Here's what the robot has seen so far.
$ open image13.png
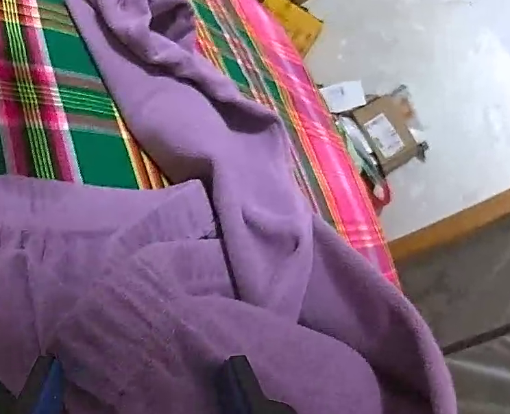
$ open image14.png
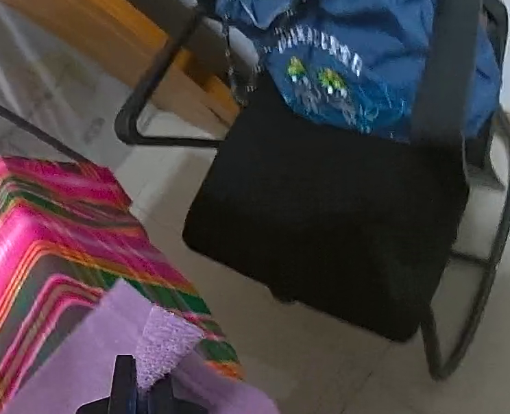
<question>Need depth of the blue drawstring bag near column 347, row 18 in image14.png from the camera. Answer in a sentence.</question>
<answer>The estimated depth of the blue drawstring bag near column 347, row 18 in image14.png from the camera is 1.2 feet.</answer>
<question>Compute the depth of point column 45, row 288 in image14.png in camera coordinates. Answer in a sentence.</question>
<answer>The range from the camera to point column 45, row 288 in image14.png is 0.8 feet.</answer>
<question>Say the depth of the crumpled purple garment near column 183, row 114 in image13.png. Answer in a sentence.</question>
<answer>In camera coordinates, the crumpled purple garment near column 183, row 114 in image13.png has a depth of 0.7 feet.</answer>
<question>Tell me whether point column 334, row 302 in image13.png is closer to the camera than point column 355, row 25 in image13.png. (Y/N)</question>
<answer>Y</answer>
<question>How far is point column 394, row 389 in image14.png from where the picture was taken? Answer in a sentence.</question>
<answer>From where the picture was taken, point column 394, row 389 in image14.png is about 2.5 feet away.</answer>
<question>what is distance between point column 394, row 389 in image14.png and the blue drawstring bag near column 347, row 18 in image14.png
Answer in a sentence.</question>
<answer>The straight-line distance between point column 394, row 389 in image14.png and the blue drawstring bag near column 347, row 18 in image14.png is 2.2 feet.</answer>
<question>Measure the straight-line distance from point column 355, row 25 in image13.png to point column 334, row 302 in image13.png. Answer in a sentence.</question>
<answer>The 3D distance between point column 355, row 25 in image13.png and point column 334, row 302 in image13.png comes to 4.9 feet.</answer>
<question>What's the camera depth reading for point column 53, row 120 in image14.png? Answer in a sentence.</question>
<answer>The distance between the lens and point column 53, row 120 in image14.png is 5.3 feet.</answer>
